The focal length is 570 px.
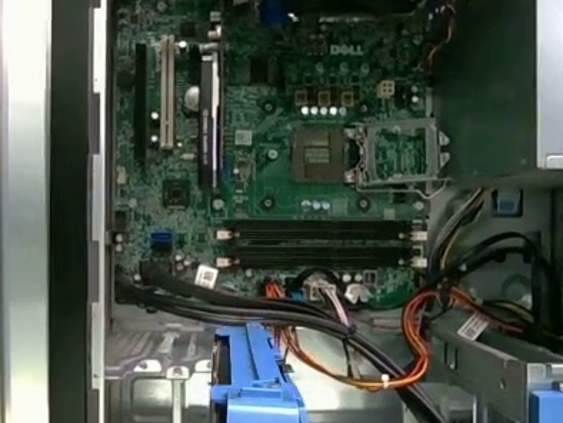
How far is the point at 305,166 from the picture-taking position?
446 mm

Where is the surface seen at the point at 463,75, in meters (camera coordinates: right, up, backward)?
(0.126, 0.095, -0.413)

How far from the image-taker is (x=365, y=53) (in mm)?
457

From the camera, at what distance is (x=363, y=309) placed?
0.44 metres

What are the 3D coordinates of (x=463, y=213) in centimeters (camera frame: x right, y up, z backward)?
(13.7, -0.2, -44.6)

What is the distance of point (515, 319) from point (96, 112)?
357 mm

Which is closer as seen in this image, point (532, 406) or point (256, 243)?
point (532, 406)

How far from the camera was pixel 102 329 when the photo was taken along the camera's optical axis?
279mm

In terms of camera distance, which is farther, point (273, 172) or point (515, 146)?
point (273, 172)

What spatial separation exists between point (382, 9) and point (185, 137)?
169mm

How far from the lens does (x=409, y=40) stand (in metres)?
0.46

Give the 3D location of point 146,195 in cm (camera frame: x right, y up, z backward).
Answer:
(-10.5, 1.3, -43.1)

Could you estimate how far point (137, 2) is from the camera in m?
0.44

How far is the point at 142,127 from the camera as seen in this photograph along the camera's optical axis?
43.0 centimetres

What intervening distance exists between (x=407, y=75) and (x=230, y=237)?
19.0cm

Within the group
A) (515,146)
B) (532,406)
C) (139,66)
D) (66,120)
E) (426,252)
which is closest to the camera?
(66,120)

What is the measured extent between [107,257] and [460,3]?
0.32 meters

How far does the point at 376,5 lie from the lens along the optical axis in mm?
393

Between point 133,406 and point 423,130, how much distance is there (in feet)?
1.04

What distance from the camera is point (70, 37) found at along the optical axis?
27.8 centimetres

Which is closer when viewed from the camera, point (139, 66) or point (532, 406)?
point (532, 406)

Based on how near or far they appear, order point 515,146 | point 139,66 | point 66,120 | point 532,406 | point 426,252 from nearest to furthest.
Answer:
point 66,120, point 532,406, point 515,146, point 139,66, point 426,252

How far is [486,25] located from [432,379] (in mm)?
250
